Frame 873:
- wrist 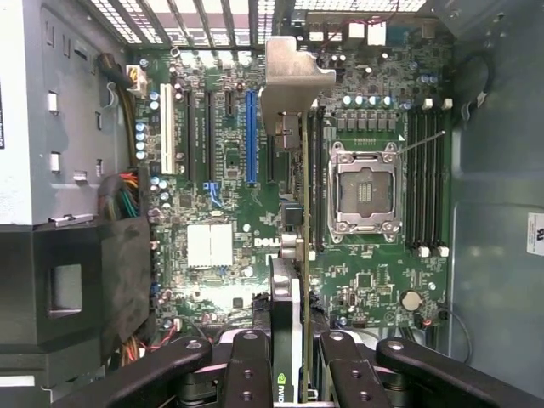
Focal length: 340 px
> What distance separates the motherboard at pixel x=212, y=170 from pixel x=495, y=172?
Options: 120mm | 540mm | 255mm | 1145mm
255mm
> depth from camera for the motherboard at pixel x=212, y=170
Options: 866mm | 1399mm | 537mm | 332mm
332mm
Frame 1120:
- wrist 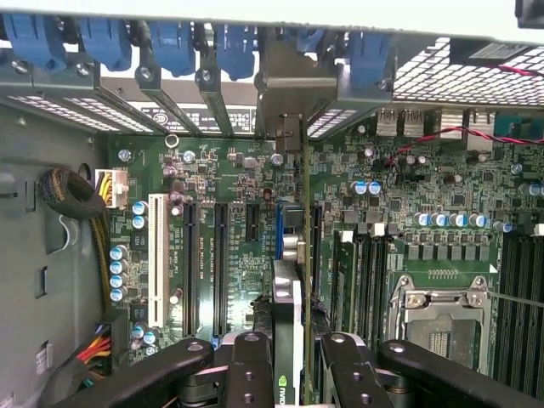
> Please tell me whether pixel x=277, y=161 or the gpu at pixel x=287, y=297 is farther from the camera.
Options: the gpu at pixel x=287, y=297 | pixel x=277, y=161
pixel x=277, y=161
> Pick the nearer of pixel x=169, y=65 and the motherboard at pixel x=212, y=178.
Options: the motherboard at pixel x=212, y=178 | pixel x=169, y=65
pixel x=169, y=65
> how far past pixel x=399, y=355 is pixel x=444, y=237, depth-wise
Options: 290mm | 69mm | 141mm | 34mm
141mm
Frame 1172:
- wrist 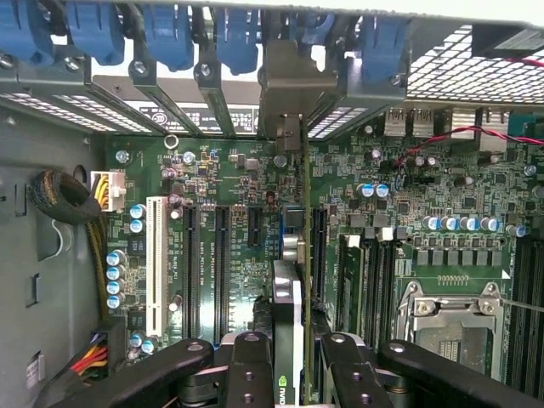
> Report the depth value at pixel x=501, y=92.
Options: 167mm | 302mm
167mm
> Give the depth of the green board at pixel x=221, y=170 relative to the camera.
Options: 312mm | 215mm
215mm
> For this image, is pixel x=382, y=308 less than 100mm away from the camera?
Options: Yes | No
No
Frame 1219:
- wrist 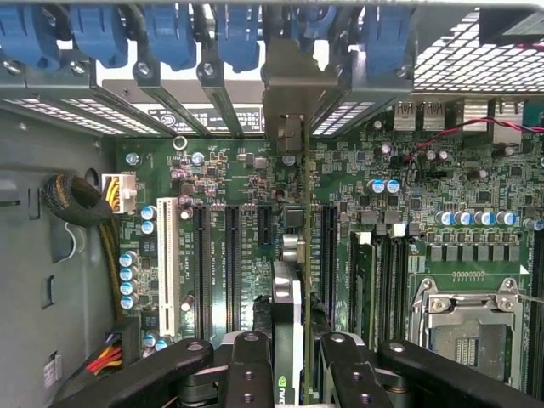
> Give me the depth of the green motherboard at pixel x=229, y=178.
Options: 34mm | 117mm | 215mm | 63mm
215mm
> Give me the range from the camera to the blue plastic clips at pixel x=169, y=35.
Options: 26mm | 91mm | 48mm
91mm
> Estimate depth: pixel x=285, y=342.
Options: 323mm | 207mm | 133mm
133mm
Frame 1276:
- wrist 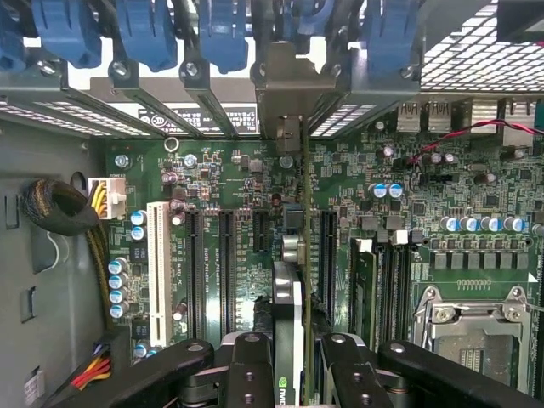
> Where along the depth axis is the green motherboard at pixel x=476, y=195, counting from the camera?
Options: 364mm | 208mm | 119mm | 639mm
208mm
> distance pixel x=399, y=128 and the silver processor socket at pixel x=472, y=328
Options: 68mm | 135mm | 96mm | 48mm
135mm
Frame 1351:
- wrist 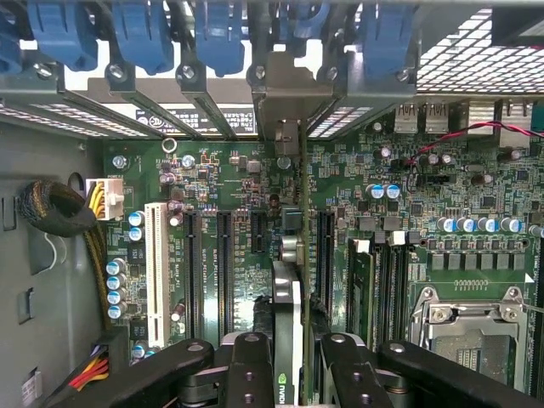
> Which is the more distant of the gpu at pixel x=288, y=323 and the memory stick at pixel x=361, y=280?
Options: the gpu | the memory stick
the memory stick
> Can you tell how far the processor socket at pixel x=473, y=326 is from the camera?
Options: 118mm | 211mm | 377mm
211mm
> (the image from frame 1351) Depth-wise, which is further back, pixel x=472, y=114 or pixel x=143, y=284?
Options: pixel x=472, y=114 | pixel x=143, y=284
pixel x=143, y=284
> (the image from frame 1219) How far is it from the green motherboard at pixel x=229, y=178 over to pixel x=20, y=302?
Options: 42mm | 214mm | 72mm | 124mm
124mm
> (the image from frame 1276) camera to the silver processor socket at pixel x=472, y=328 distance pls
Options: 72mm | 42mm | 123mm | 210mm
210mm
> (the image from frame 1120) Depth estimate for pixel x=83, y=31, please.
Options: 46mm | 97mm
97mm
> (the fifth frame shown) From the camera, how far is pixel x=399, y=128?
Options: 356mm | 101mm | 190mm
190mm
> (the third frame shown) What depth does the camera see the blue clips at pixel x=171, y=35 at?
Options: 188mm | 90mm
90mm
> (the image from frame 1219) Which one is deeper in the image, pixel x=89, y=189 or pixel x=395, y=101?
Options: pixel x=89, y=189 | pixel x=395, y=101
pixel x=89, y=189
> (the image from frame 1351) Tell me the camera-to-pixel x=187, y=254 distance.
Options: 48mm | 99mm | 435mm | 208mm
208mm
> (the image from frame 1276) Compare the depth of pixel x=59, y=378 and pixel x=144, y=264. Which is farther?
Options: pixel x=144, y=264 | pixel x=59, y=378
pixel x=144, y=264
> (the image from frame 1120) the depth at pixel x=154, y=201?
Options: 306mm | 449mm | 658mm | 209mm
209mm
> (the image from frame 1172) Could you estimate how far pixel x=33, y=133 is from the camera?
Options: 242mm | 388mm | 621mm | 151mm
151mm
